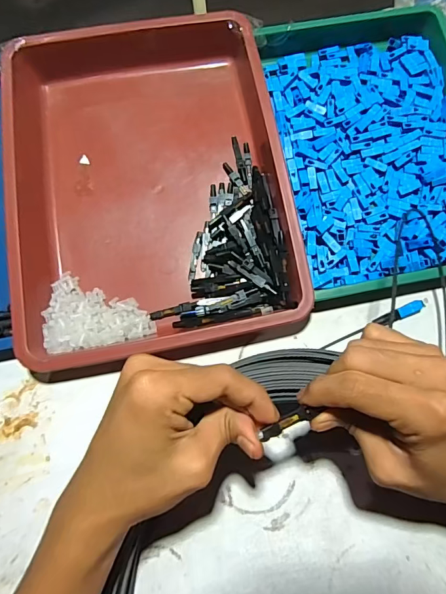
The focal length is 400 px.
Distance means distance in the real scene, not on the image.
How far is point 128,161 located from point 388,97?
0.304 meters

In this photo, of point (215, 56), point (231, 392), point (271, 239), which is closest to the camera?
point (231, 392)

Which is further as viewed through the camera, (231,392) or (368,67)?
(368,67)

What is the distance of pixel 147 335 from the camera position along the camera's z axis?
40.6cm

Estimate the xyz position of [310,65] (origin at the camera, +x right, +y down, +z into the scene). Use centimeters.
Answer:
(10.5, -27.7, 44.5)

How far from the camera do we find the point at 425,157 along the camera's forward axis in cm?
41.4

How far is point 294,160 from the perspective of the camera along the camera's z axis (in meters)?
0.423

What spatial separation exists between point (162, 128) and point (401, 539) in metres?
0.446

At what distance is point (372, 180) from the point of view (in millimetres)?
412

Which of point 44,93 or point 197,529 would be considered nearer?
point 197,529

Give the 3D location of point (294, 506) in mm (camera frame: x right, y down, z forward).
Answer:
(56, 157, 319)

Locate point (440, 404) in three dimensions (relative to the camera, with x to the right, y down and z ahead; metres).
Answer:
(0.107, 0.052, 0.193)

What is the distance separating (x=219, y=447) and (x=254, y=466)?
0.110 meters

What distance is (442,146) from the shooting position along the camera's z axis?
0.412m

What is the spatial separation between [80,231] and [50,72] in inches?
7.43

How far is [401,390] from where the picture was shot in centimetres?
20.7

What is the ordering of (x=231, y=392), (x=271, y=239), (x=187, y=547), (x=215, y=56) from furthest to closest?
(x=215, y=56) → (x=271, y=239) → (x=187, y=547) → (x=231, y=392)

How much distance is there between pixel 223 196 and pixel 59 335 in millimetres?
211

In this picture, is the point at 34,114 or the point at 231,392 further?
the point at 34,114

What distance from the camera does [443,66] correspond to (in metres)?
0.422

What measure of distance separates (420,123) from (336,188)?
0.127 metres

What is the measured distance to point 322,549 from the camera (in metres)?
0.302

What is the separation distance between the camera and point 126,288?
427 mm
